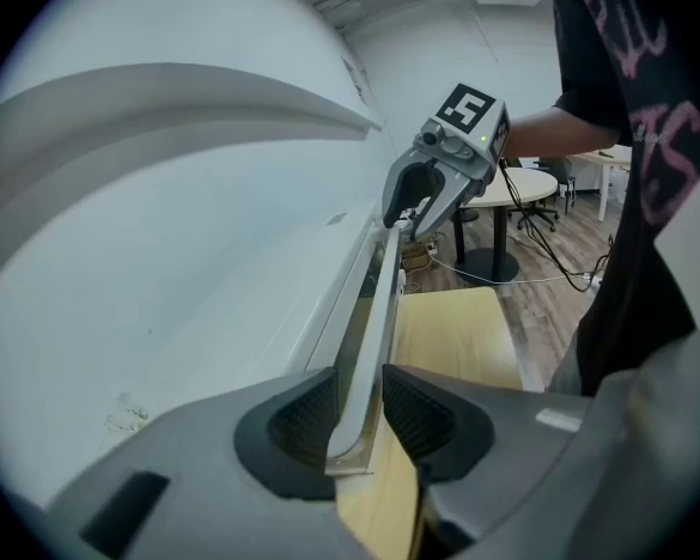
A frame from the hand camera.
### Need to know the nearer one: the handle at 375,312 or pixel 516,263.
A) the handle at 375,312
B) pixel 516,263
A)

